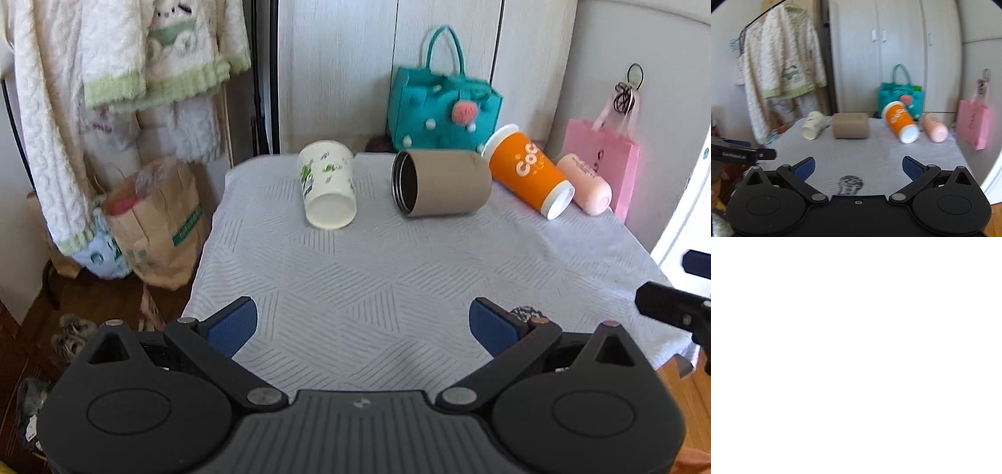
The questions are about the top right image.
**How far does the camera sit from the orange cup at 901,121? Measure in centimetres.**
Estimated at 37.8 cm.

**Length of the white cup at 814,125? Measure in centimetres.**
Maybe 10.6 cm.

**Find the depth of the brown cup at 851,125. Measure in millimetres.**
Approximately 382 mm.

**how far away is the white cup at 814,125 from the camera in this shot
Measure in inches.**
Close to 16.4 in.

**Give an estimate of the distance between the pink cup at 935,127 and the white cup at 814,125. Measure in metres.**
Close to 0.374 m.

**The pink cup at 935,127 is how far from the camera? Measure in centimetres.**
That's 35.6 cm.

